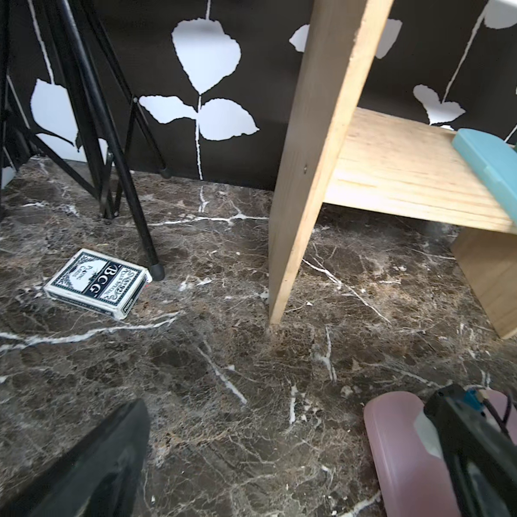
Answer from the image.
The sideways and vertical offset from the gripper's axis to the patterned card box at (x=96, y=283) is 25 centimeters left and 11 centimeters down.
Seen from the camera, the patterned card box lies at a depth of 35 centimeters.
